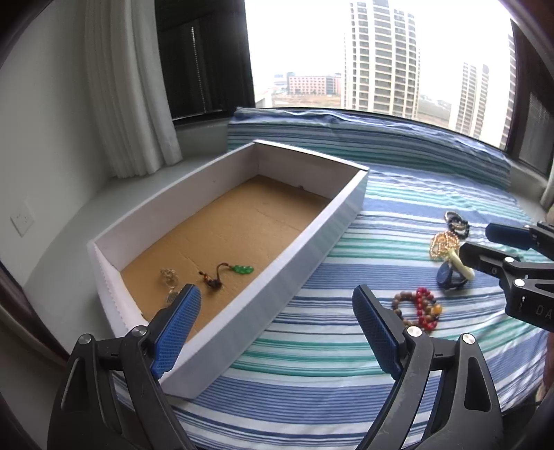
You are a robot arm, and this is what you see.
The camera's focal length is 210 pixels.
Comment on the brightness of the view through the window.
The sky outside is very bright and looks washed out to white.
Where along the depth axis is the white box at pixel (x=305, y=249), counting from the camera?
approximately 26.5 cm
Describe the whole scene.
An open white box with a brown inside bottom sits on a striped cover beside a wide window, with a few small items inside it and more beaded or looped items lying to its right. Black gripper parts reach in from the bottom and the right edge. Tall buildings can be seen outside.
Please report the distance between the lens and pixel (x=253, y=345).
approximately 25.7 cm
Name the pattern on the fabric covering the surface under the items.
Multicoloured horizontal stripes
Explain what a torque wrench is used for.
A torque wrench is used to tighten a bolt or nut to a specific torque.
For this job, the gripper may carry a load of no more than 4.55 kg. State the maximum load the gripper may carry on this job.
The gripper may carry at most 4.55 kg.
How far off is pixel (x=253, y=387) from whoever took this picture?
approximately 21.1 cm
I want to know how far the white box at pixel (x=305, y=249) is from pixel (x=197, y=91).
approximately 83.1 cm
